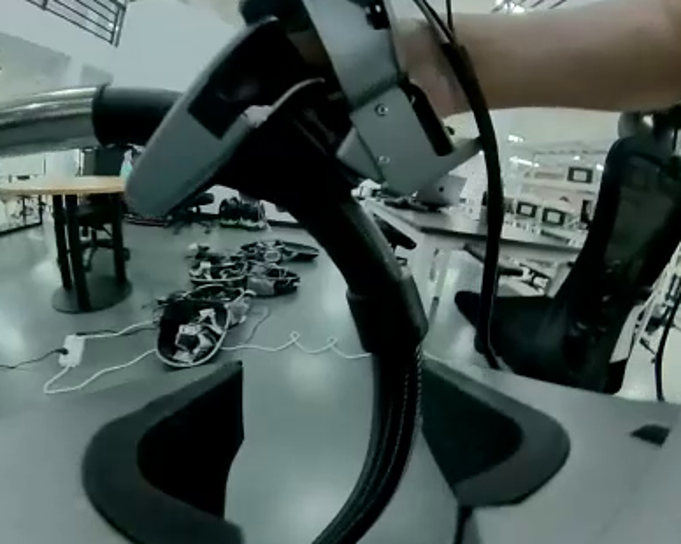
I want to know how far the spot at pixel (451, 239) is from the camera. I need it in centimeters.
88.5
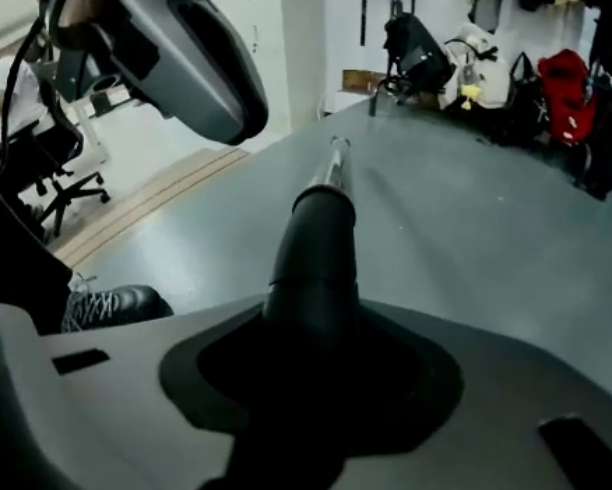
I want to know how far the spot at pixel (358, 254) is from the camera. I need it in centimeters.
41.9
